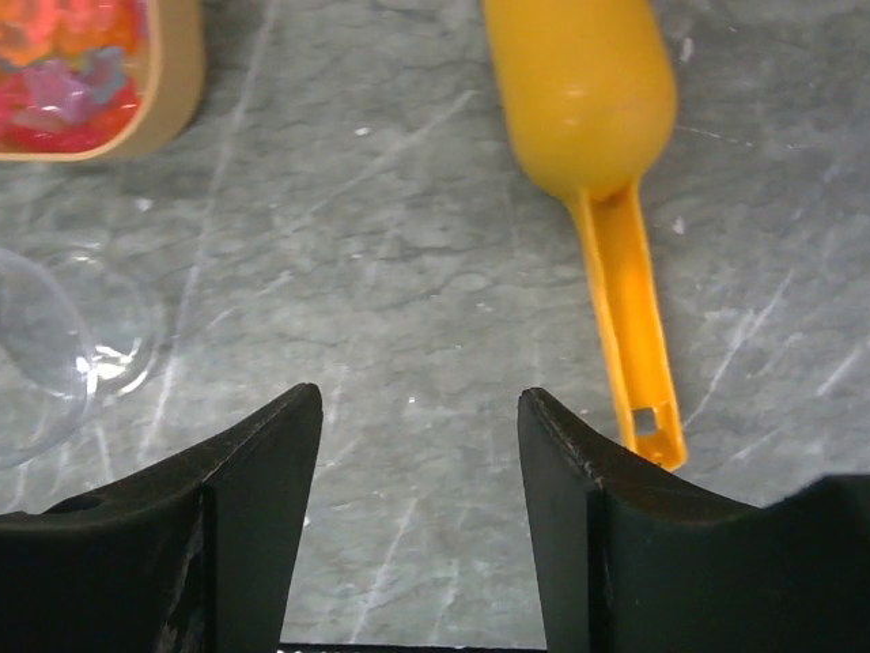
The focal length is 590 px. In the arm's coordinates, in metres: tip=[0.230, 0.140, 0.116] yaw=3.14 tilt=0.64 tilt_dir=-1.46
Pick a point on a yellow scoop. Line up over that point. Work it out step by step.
Yellow scoop: at (585, 78)
Going straight down, the gripper lands at: (450, 308)
Offset right in the picture ≈ 0.047 m
Offset up in the picture ≈ 0.086 m
Picture right, in the arm's axes = (cos(yaw), sin(yaw)) = (cos(3.14), sin(3.14)) = (-1.000, 0.002)
Picture up, in the arm's axes = (-sin(yaw), cos(yaw)) = (-0.002, -1.000)
Move = offset right × picture right + offset up × picture up = 0.047 × (-1.000, 0.002) + 0.086 × (-0.002, -1.000) = (-0.047, -0.086) m
Target = tip + move = (0.230, 0.140) + (-0.047, -0.086) = (0.183, 0.054) m
Distance to move = √((-0.047)² + (-0.086)²) = 0.098 m
Lined up before the move (within 0.02 m)? 0.098 ≥ 0.02, so no
